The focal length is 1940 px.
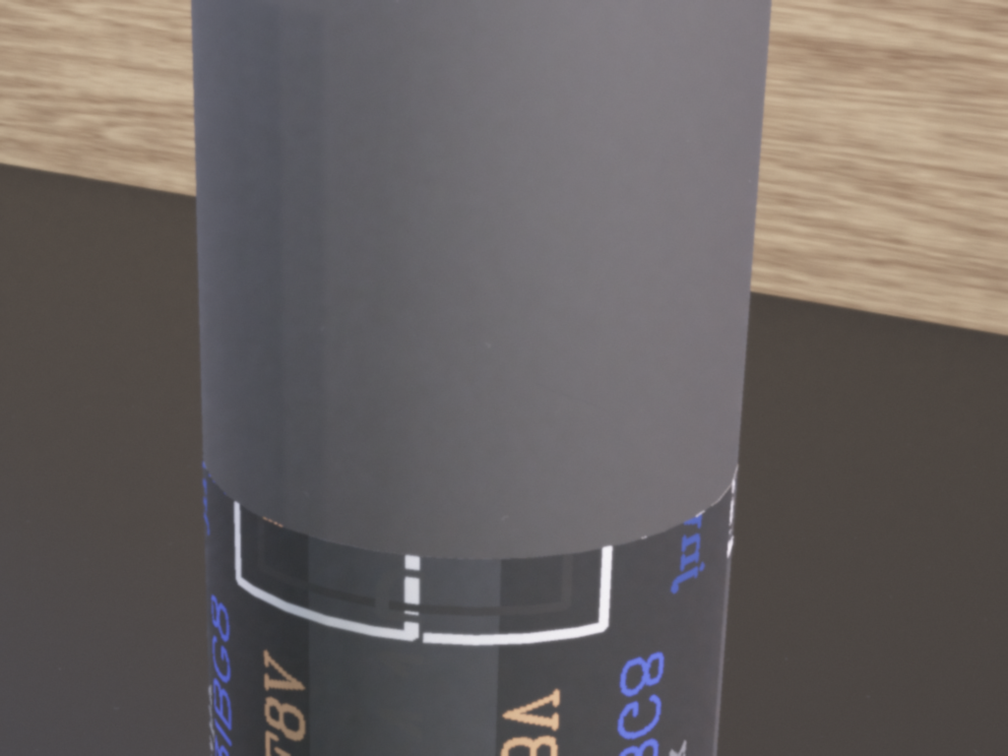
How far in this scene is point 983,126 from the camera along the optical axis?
2936 millimetres

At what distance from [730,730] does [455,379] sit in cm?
163.2

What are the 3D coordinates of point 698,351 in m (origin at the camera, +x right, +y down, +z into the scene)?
(0.029, -0.004, 0.286)

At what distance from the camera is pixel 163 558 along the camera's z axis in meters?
2.175

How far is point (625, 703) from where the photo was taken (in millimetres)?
297

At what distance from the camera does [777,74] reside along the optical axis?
306.4 centimetres

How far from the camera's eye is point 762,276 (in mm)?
3177

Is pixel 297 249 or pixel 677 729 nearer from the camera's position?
pixel 297 249

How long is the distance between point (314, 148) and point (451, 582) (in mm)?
66

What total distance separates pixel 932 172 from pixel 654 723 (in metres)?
2.791

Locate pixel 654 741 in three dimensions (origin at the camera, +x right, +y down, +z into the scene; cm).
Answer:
(2.4, 5.7, 30.4)

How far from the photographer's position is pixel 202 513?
229.4 centimetres

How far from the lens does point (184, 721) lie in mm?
1841

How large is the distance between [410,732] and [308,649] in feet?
0.065

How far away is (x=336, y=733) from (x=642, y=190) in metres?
0.096

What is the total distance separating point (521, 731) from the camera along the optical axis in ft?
0.954

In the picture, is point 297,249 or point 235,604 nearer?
point 297,249

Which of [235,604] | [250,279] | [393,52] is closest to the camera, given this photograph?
[393,52]

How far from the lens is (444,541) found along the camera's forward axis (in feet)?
0.917

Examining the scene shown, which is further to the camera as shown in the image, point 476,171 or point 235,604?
point 235,604

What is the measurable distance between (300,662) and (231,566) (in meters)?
0.020

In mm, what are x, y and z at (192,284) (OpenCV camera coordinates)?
(-505, -151, 3141)

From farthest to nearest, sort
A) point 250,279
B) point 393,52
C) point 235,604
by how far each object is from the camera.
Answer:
1. point 235,604
2. point 250,279
3. point 393,52
